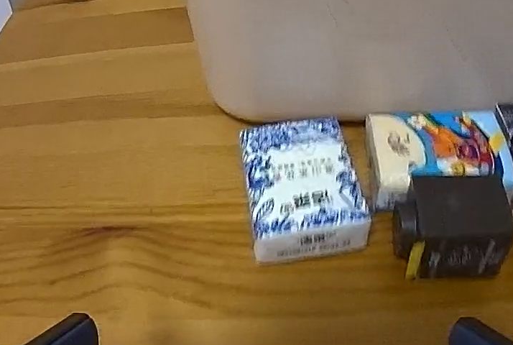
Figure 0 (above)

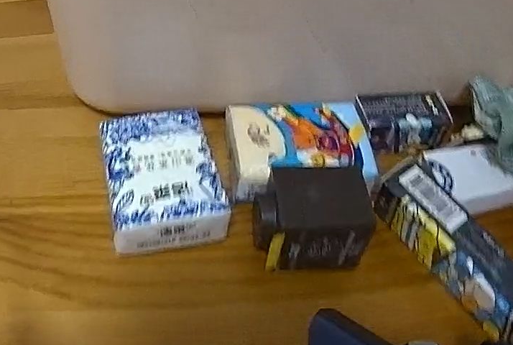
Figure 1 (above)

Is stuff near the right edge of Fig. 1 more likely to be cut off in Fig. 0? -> yes
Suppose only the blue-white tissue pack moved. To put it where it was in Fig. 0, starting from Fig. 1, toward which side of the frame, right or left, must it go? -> right
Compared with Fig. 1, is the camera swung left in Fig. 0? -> yes
